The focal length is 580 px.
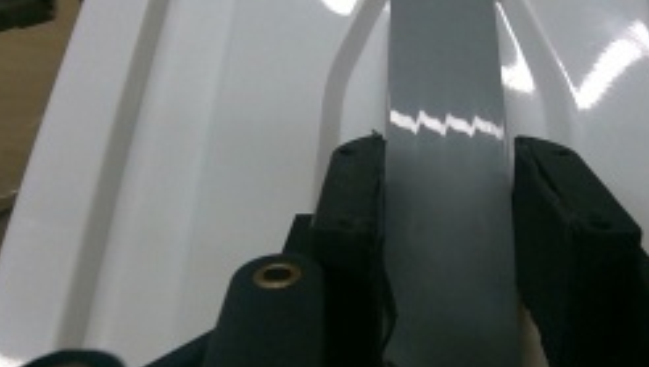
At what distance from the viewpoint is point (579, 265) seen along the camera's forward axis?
0.074m

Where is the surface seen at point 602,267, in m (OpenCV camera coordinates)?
(0.037, 0.011, 0.073)

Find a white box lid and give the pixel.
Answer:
[241,67]

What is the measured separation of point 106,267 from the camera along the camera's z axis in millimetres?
161

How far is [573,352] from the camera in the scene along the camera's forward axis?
0.078m

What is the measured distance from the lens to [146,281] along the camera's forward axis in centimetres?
15.5

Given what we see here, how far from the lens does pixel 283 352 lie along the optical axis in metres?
0.062

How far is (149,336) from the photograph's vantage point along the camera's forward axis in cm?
14.3

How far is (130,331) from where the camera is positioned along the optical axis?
144 millimetres

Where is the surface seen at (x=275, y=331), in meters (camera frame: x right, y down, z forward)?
(-0.005, 0.016, 0.066)

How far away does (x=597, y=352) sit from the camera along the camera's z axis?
3.04 inches
